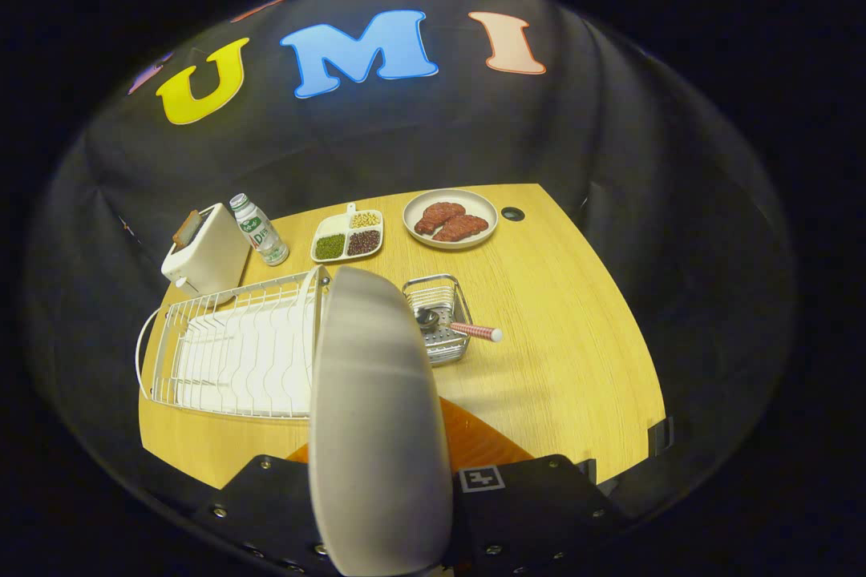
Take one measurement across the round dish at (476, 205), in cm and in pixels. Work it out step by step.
Real size ≈ 20.5 cm
Edges: (402, 219), (498, 219)
Size in pixels = 498 − 402 = 96 px
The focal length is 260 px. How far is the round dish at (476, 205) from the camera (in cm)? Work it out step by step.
Distance from the camera = focal length × real size / size in pixels = 260 × 20.5 / 96 = 55.5 cm
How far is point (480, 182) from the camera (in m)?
0.705
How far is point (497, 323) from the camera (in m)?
0.398
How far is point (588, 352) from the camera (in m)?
0.343
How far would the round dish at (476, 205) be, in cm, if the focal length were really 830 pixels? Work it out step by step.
Distance from the camera = focal length × real size / size in pixels = 830 × 20.5 / 96 = 177.2 cm
